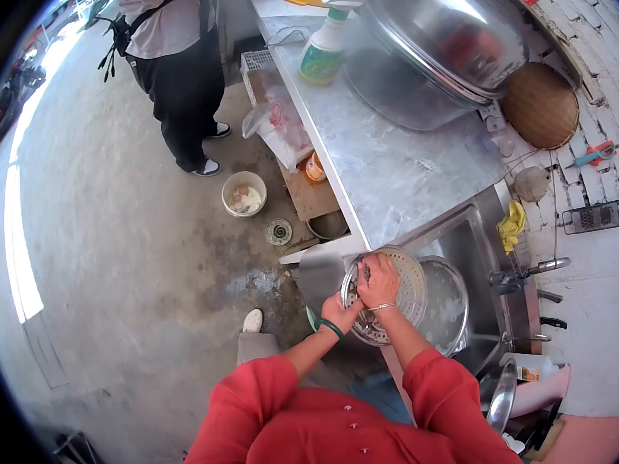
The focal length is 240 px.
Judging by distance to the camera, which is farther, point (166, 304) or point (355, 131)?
point (166, 304)

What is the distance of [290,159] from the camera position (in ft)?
2.424

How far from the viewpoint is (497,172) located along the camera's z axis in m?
0.529

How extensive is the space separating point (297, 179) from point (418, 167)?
1.832ft

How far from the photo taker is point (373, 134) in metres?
0.405

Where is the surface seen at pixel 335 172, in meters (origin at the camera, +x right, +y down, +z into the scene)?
(0.042, -0.096, 0.375)

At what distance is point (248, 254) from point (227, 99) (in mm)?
963

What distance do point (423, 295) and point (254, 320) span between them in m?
0.867

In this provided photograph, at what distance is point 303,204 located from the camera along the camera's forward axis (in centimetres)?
91.0

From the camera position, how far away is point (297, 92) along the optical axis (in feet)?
1.274

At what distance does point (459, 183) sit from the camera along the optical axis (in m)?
0.457

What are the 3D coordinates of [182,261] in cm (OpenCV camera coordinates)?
(-66.4, 15.1, 110.4)

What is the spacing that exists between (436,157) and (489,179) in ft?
0.746

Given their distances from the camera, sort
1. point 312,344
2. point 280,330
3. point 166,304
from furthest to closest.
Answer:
point 280,330
point 166,304
point 312,344

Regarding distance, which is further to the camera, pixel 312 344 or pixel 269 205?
pixel 269 205

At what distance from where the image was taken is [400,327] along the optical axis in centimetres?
40.4

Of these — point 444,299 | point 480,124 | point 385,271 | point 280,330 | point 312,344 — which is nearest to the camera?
point 312,344

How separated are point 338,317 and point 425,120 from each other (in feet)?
1.545

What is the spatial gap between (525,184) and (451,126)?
0.283 meters

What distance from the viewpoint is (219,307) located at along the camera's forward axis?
1.131 metres

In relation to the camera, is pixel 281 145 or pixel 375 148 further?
pixel 281 145

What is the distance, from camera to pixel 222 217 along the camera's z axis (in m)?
1.237

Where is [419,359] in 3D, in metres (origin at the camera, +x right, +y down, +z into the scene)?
(0.187, 0.225, 0.339)
